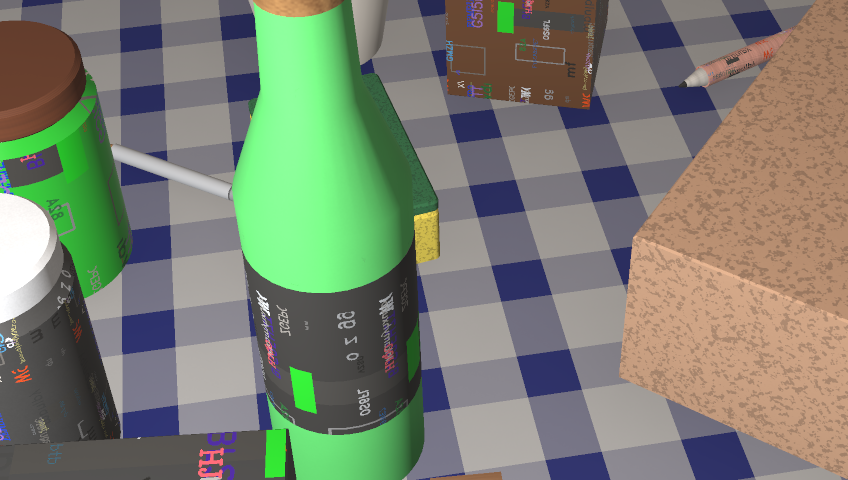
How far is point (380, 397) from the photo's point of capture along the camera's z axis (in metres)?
0.503

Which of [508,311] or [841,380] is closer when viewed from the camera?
[841,380]

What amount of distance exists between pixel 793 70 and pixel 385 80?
224mm

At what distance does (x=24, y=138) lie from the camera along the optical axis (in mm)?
551

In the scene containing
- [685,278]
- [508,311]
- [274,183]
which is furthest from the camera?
[508,311]

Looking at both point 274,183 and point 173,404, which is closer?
point 274,183

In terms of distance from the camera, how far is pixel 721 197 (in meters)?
0.535

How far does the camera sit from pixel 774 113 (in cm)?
57.0

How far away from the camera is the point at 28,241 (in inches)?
18.87

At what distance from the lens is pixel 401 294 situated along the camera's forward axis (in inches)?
18.84

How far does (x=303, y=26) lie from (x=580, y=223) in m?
0.270

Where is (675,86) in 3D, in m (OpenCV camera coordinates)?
(0.129, -0.079, 0.717)

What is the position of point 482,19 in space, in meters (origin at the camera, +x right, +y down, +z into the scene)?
(0.029, -0.108, 0.680)

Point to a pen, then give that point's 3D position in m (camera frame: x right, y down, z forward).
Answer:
[172, 171], at (-0.121, -0.033, 0.671)

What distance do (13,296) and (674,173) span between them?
0.332 metres

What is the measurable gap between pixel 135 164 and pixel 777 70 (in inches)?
12.04

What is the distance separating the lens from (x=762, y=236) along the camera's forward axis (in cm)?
51.9

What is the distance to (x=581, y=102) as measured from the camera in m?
0.702
